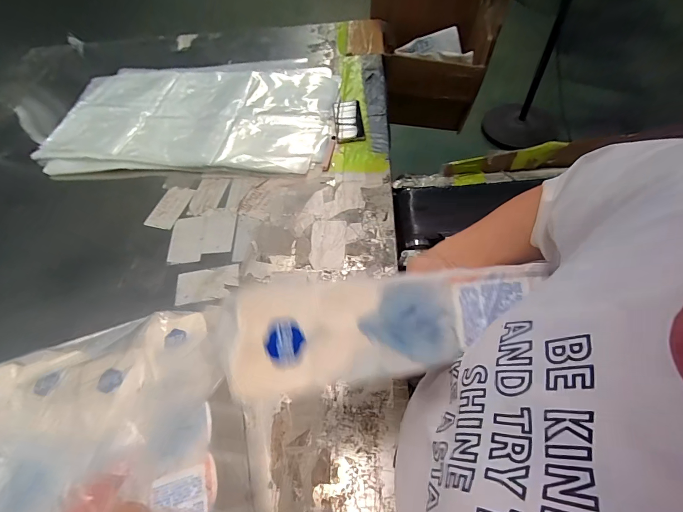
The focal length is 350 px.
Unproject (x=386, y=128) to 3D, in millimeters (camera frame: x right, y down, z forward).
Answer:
(122, -343, 933)

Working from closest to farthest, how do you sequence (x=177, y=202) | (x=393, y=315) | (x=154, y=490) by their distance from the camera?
(x=393, y=315) → (x=154, y=490) → (x=177, y=202)

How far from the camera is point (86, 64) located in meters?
1.31

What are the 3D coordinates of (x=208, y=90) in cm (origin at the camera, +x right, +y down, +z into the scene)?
(-39.6, -49.3, 103.7)

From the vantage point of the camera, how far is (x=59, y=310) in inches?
27.91

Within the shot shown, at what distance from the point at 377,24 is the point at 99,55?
1.03 meters

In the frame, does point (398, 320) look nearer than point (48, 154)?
Yes

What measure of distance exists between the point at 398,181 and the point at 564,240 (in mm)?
508

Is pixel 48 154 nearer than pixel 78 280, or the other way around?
pixel 78 280

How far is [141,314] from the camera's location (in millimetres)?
679

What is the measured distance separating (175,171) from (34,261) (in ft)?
1.17

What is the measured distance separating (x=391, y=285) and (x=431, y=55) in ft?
3.99

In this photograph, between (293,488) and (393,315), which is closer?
(393,315)

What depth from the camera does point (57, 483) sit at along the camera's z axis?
0.42m

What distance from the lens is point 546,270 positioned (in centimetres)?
40.1

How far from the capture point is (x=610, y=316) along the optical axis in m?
0.23

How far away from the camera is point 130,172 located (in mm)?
900

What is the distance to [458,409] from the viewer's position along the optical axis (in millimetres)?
296

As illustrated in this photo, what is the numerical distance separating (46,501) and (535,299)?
0.58 m

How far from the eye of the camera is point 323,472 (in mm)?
515

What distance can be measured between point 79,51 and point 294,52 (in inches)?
32.64

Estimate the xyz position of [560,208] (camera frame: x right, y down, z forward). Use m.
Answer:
(0.227, -0.049, 0.360)

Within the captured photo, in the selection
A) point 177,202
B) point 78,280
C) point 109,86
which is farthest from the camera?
point 109,86
